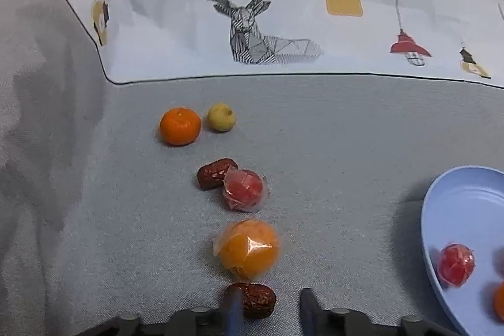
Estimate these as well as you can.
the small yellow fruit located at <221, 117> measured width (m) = 0.028
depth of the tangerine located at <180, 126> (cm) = 27.6
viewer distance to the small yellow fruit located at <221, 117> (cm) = 29.2
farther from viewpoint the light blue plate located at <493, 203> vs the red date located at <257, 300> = light blue plate
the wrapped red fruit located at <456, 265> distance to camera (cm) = 21.0
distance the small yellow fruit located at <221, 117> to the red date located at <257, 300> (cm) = 17.6
